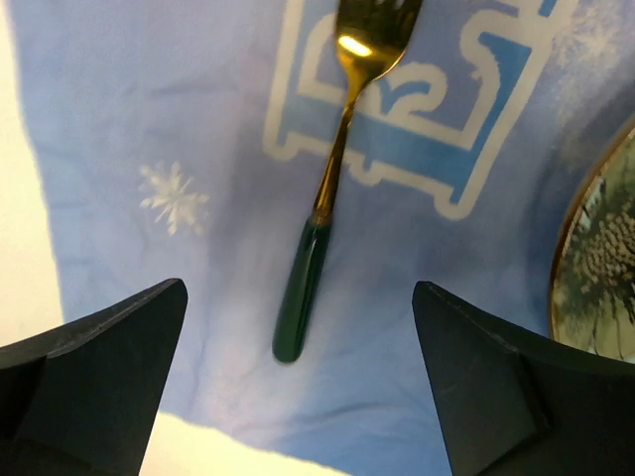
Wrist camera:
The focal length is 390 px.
**Question:** Estimate the distance between the camera and the green handle. Measure in metres.
**Answer:** 0.177 m

**Question:** Estimate the distance between the camera and the gold fork. Measure in metres.
**Answer:** 0.116 m

**Question:** Does the direction the gripper faces take it within 0.04 m of the gold fork? Yes or no?
**Answer:** no

